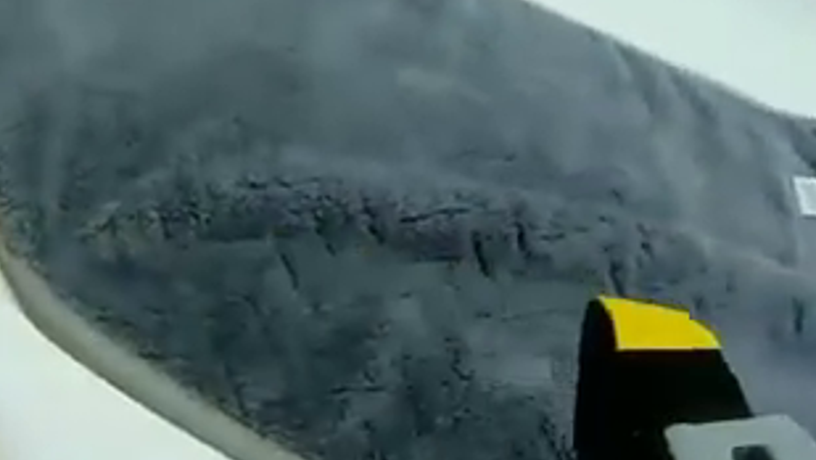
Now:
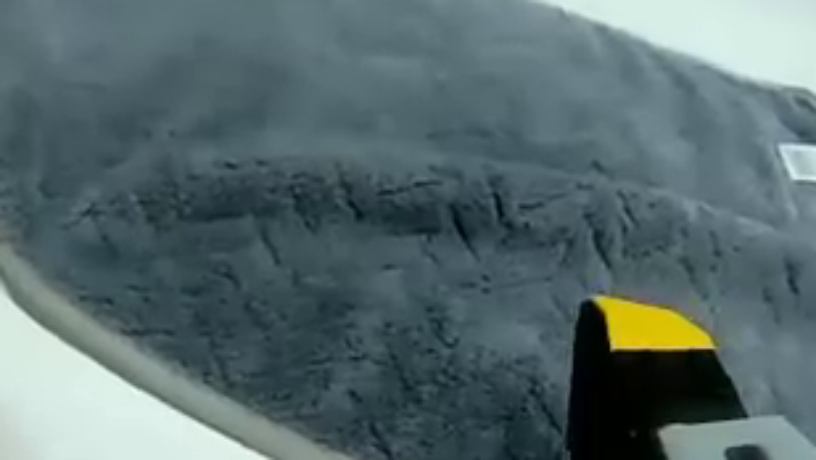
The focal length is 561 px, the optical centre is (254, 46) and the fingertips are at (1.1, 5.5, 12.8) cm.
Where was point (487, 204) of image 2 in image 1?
[509, 234]
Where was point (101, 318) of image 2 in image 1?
[117, 340]
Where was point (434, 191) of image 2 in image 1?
[457, 219]
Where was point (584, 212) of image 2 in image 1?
[604, 245]
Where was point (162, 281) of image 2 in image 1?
[180, 304]
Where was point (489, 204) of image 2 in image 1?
[511, 234]
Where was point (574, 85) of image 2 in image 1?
[597, 109]
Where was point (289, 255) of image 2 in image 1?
[308, 280]
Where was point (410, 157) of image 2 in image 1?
[435, 181]
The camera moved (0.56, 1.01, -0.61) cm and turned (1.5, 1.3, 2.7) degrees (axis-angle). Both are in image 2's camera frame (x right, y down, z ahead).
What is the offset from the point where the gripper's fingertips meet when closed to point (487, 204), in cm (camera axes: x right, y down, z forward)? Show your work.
Same point in image 1: (509, 234)
Lens distortion: too large to triangulate
Estimated depth ~ 17.4 cm
Right of the camera ~ 7.9 cm
Down from the camera ~ 5.4 cm
Offset = (right, down, depth) - fingertips = (7.9, 5.4, 17.4) - (1.1, 5.5, 12.8) = (6.8, -0.1, 4.6) cm
Would the fingertips close on that exact spot? no
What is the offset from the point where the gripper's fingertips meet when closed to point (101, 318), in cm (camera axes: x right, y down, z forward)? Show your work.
Same point in image 1: (117, 340)
Lens distortion: too large to triangulate
Estimated depth ~ 13.8 cm
Right of the camera ~ -4.2 cm
Down from the camera ~ 7.5 cm
Offset = (right, down, depth) - fingertips = (-4.2, 7.5, 13.8) - (1.1, 5.5, 12.8) = (-5.3, 2.0, 1.0) cm
Would the fingertips close on that exact spot? no
